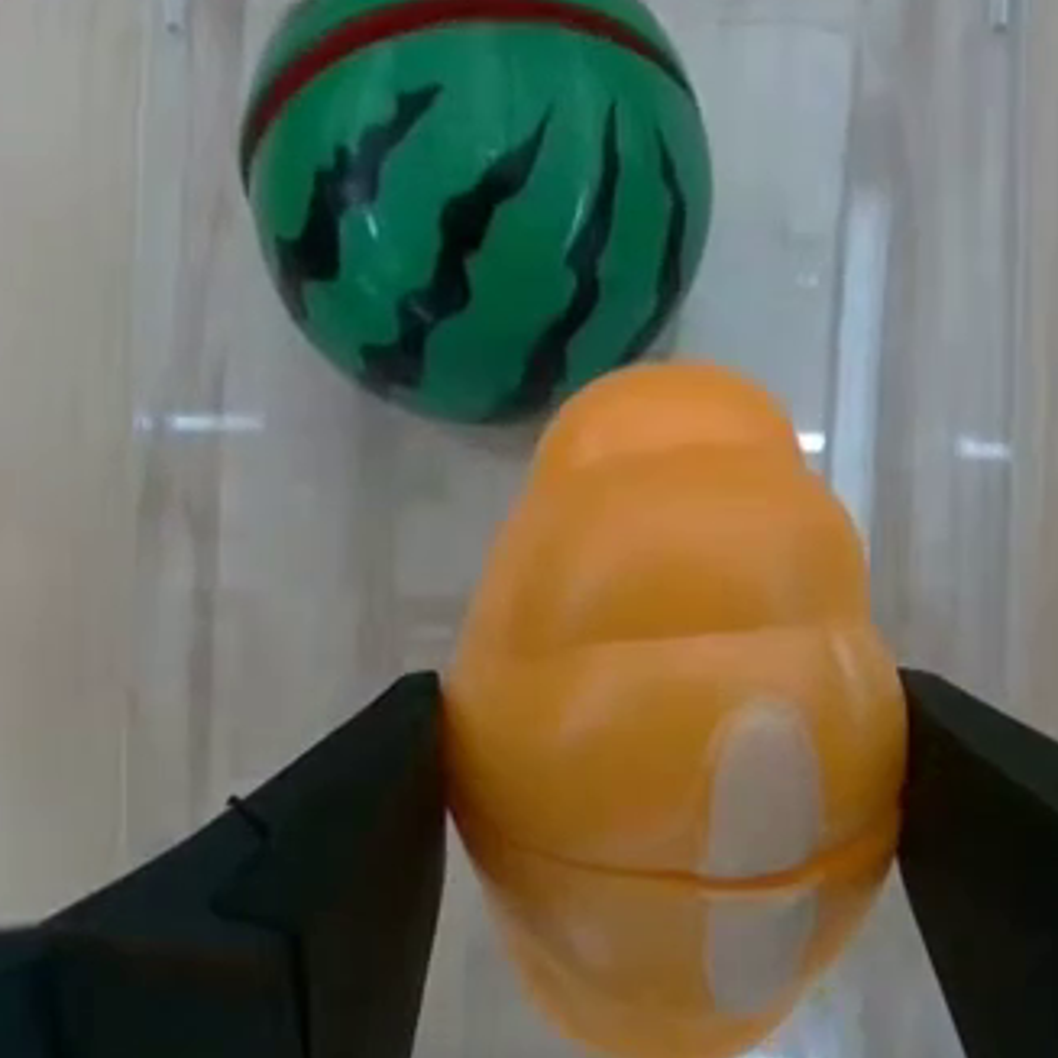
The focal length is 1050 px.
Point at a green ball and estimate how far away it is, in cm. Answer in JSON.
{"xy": [470, 179], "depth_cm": 11.5}
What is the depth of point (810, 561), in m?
0.087
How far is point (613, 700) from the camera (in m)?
0.083
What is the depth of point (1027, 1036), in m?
0.077
